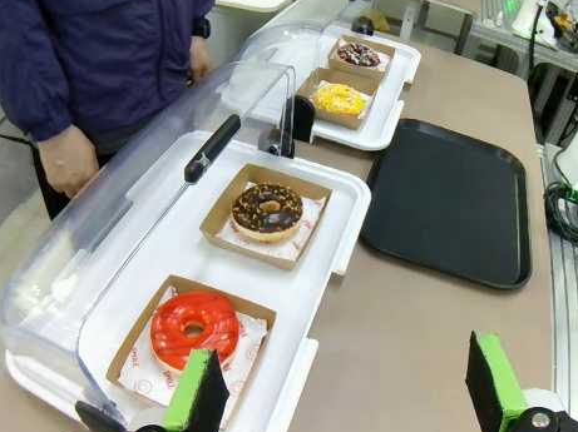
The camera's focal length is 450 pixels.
Looking at this photo, what's the depth of the point at (255,365) (centimeters)? Roughly is fine.
Answer:
Estimated at 45 cm.
ok so the point at (393,207) and the point at (47,267), which one is further away from the camera in this shot
Answer:
The point at (393,207) is deeper.
Estimate the distance between the camera and the point at (192,421). In centimeters, please. Roughly is fine.
Answer:
Depth: 11 cm.
How far is the point at (201,183) from me, looking through this camera (centimeters)? Roughly is fine.
Answer:
65 cm from the camera.
Depth estimate for the point at (89,98), please. In centimeters, please. Roughly is fine.
Answer:
Its depth is about 64 cm.
Give me the depth of the point at (120,342). In centimeters, please. Roughly is fine.
Answer:
Looks like 46 cm.
Distance between the point at (89,98) and the point at (201,183) please
In centimeters, please. Roughly is fine.
Answer:
Estimated: 22 cm.
How far is the point at (47,267) from the point at (393,207) (centimeters)? Roughly is fine.
Answer:
I get 48 cm.
